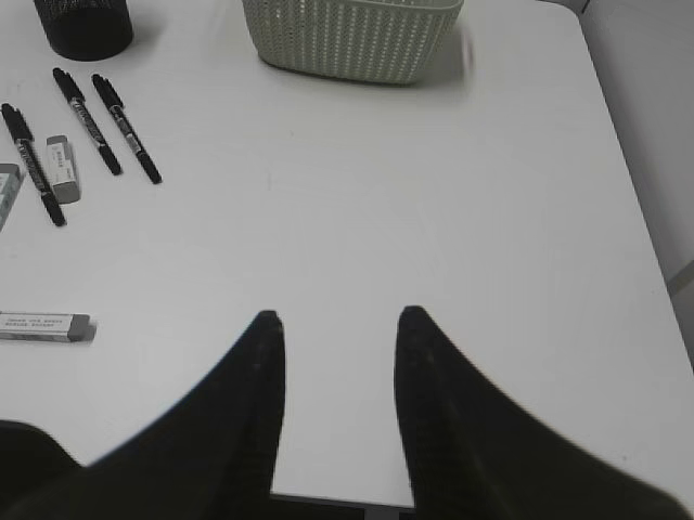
How far back from the lens is the spot at (361, 107)? Reply in plain English. Roughly 19.1 inches.
How far back from the lens is the spot at (588, 183)? Reply in plain English. Roughly 18.0 inches.
How far back from the lens is the spot at (464, 372)? Reply in plain English. Roughly 3.5 inches.
How far back from the lens is the spot at (393, 91)? Reply in plain English. Roughly 19.9 inches.
How far back from the lens is the spot at (207, 170)? Reply in plain English. Roughly 16.6 inches.
How far back from the lens is the spot at (380, 391)? Reply in plain English. Roughly 13.1 inches.
